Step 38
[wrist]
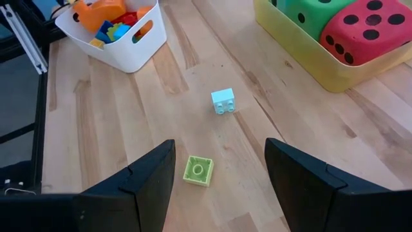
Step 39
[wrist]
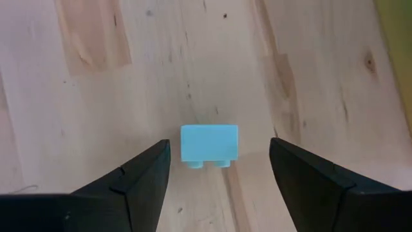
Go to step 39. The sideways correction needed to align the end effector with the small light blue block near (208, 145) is 0.8 centimetres to the left.
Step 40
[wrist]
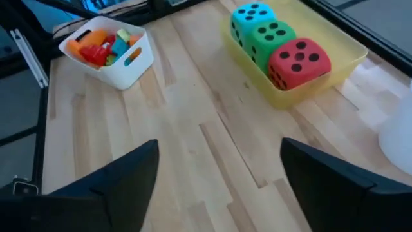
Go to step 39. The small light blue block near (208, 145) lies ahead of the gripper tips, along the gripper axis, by 0.6 centimetres.
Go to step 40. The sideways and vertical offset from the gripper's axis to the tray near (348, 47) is 26.8 centimetres to the right and 3.6 centimetres up.
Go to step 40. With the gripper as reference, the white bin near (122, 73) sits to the left.
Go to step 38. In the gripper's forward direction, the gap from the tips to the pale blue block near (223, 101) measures 20.1 centimetres.
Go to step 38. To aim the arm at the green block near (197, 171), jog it 2.0 centimetres to the left and 11.0 centimetres down.
